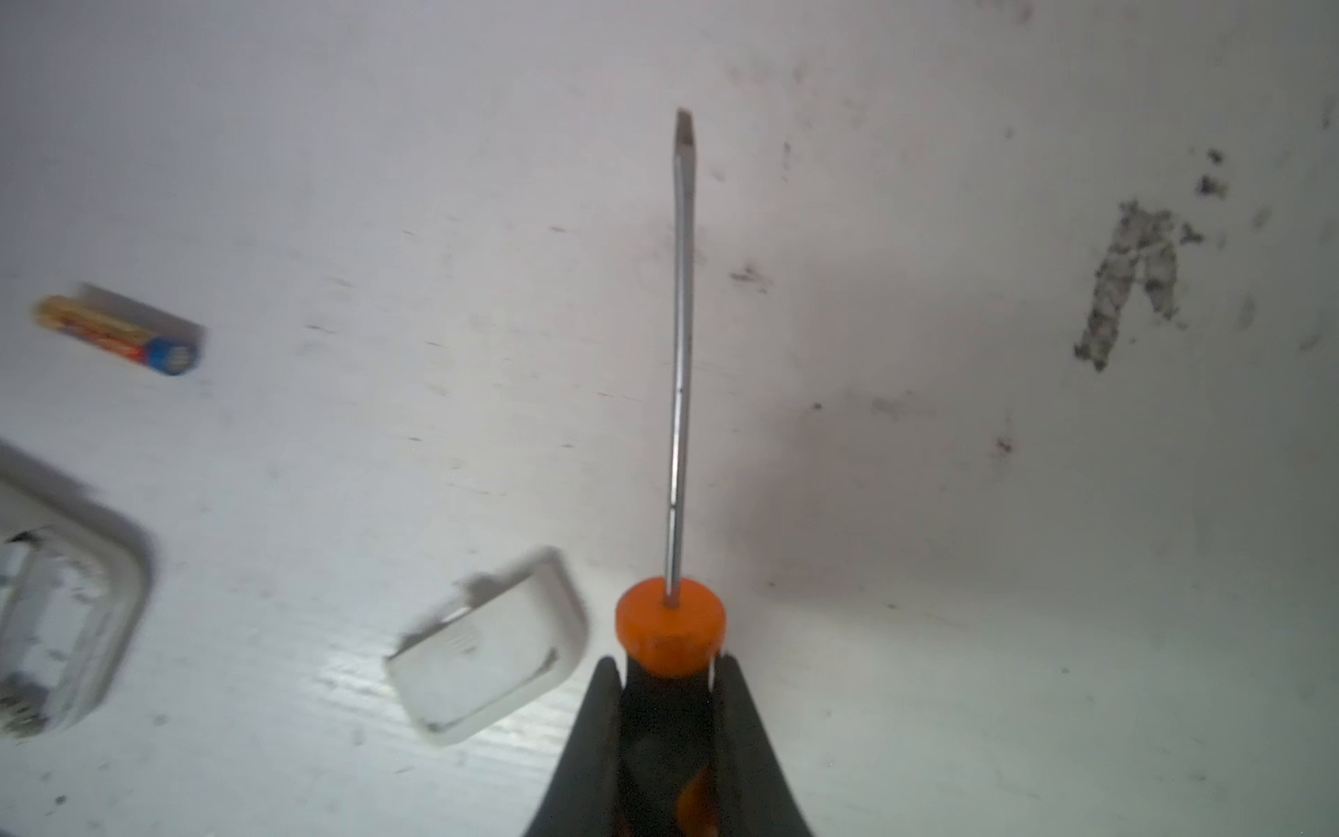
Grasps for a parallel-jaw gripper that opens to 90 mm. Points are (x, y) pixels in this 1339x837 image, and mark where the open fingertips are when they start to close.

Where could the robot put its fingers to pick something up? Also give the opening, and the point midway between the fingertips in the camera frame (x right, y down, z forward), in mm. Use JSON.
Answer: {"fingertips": [[453, 566], [538, 744]], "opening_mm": 54, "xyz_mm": [-50, 66, 135]}

